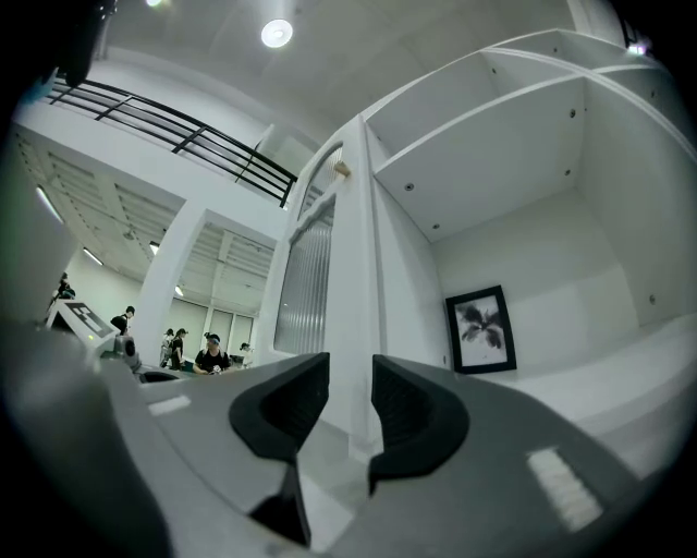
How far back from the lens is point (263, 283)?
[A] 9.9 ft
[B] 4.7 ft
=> A
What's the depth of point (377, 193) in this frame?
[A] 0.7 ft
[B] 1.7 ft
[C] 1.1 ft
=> A
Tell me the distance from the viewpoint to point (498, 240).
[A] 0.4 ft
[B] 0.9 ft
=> B
